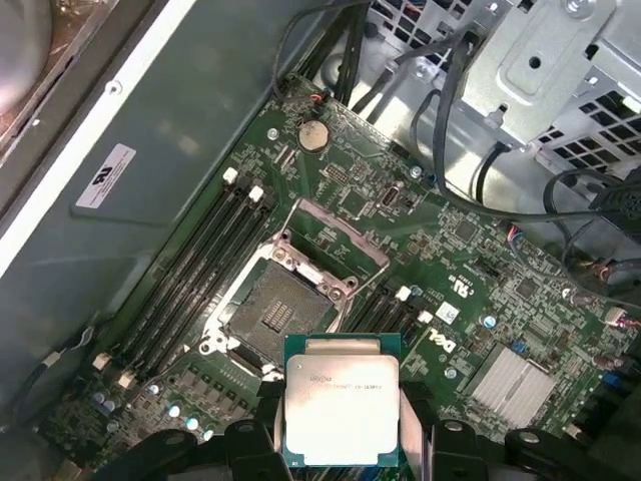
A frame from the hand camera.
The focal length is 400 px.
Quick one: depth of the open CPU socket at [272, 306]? 271 mm
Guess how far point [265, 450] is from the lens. 95 mm
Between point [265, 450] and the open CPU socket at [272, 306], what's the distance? 178 mm
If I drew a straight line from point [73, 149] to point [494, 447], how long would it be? 151 mm
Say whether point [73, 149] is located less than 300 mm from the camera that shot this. yep
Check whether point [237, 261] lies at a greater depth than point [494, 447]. yep
